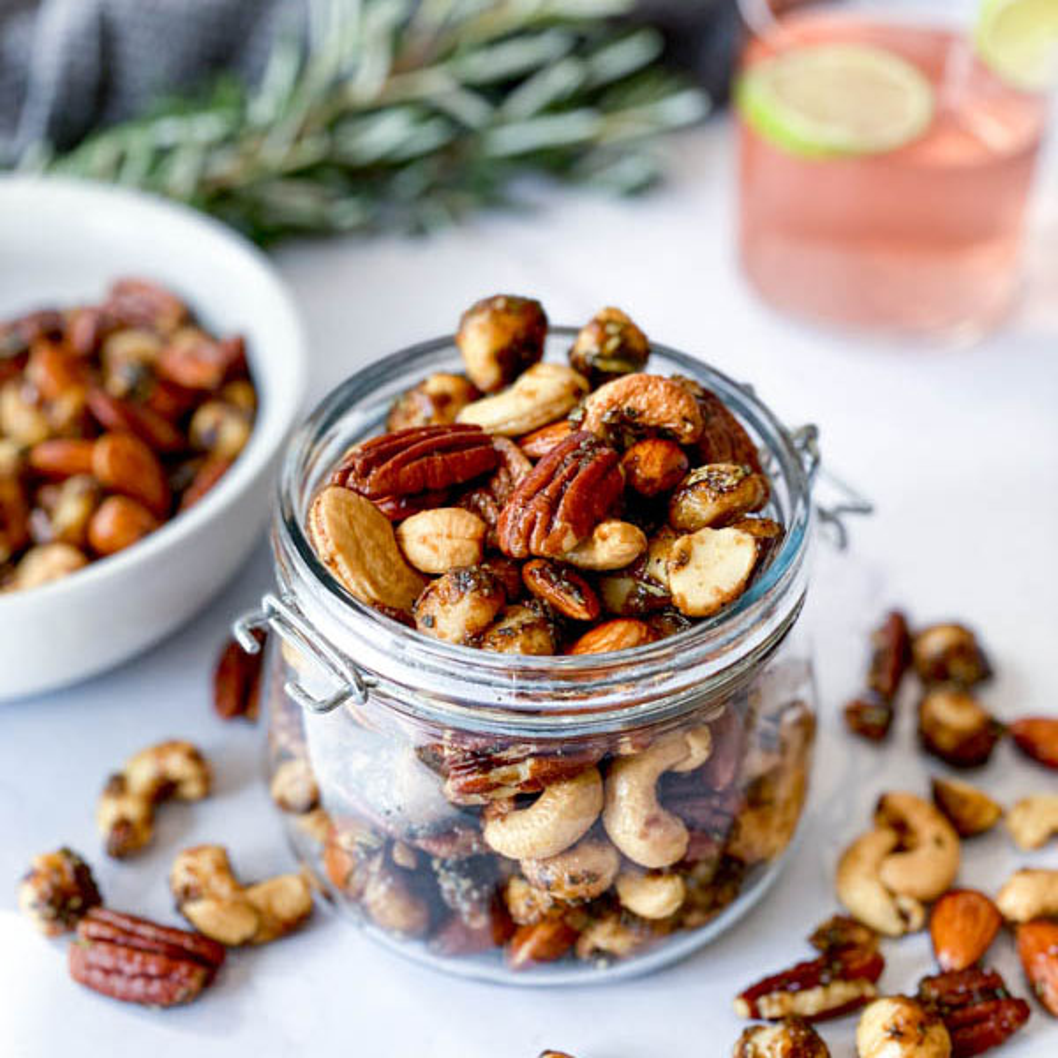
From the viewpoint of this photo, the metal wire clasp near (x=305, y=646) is 37cm away.
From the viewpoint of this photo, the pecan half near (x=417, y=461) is 37cm away.
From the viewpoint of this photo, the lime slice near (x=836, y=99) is 55cm away.
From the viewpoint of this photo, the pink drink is 55cm away.
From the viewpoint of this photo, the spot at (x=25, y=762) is 44cm away.
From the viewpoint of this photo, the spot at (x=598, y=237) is 62cm away.
